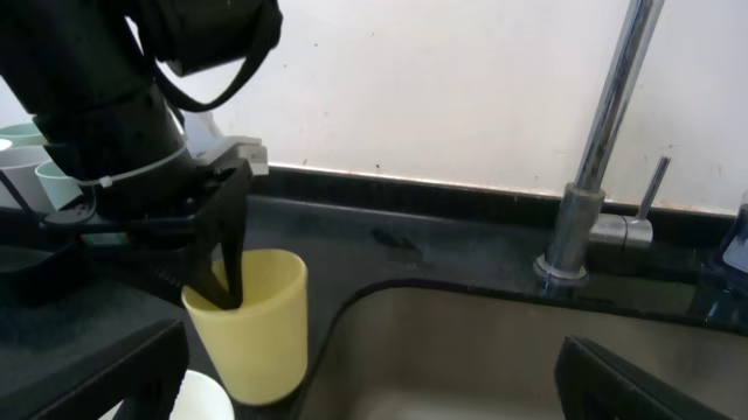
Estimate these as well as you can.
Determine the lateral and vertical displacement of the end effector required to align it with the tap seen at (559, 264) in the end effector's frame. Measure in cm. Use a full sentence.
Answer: Move the gripper 18.9 cm to the right and 16.0 cm down.
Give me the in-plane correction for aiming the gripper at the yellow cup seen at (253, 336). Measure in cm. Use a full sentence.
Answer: Depth aside, aligning with the yellow cup seen at (253, 336) needs a move of 7.1 cm to the left and 9.5 cm down.
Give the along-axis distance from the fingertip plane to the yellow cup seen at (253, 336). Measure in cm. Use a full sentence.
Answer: In the pointing direction, the distance still to close between the jaws and the yellow cup seen at (253, 336) is 8.7 cm.
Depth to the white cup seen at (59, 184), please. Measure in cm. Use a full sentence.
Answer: Measured from the camera, the white cup seen at (59, 184) is 37.0 cm away.
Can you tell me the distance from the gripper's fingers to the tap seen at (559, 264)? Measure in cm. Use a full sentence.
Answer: The separation between the fingertips and the tap seen at (559, 264) measures 35.5 cm.
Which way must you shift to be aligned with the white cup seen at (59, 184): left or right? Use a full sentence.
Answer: Relative to the gripper, the white cup seen at (59, 184) is on the left.
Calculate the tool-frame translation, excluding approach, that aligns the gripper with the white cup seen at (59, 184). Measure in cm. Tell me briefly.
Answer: You'd move 31.1 cm to the left and 7.7 cm down.
